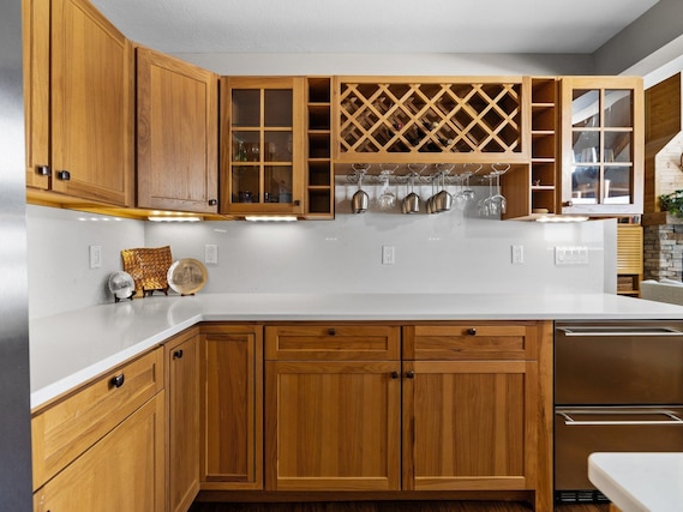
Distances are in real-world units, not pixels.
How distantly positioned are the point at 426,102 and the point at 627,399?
1680 mm

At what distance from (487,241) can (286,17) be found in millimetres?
1683

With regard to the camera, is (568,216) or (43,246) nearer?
(43,246)

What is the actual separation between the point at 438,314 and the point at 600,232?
4.75ft

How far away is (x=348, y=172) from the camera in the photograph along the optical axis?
7.82ft

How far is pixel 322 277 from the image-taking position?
255cm

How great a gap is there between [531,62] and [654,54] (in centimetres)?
63

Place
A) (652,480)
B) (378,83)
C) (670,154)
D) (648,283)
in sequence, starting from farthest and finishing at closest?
(670,154)
(648,283)
(378,83)
(652,480)

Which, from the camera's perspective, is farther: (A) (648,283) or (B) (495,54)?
(A) (648,283)

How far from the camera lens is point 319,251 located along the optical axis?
100 inches

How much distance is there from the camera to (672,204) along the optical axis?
6.66m

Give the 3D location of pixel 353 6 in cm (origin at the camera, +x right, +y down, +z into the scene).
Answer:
(6, -123, 207)

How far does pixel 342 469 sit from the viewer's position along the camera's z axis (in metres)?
1.86

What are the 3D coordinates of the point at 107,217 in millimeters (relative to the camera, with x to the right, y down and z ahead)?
(-1211, -199, 2189)

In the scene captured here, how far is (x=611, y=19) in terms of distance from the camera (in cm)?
218

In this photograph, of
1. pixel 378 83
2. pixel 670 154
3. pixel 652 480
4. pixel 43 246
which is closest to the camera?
pixel 652 480

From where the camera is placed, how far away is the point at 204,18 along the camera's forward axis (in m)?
2.20

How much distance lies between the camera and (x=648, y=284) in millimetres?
5215

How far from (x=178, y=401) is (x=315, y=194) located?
1.29m

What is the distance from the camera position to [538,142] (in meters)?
2.36

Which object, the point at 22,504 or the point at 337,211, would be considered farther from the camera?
the point at 337,211

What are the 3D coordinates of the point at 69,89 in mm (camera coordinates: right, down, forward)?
(-898, -550, 1395)

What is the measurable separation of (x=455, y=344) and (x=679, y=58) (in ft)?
6.21
